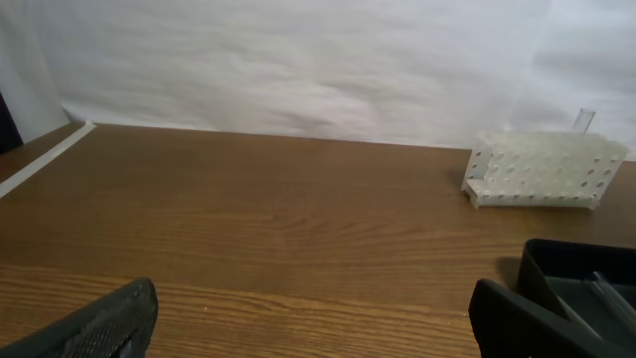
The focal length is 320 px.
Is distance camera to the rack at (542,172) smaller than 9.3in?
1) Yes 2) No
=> 2
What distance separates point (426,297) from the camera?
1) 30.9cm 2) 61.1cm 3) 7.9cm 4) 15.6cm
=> 1
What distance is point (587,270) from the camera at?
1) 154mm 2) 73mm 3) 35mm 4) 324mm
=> 4
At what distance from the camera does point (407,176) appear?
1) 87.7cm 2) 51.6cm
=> 2
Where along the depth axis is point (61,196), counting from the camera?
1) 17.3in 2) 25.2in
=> 1
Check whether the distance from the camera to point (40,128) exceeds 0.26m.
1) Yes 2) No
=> 1
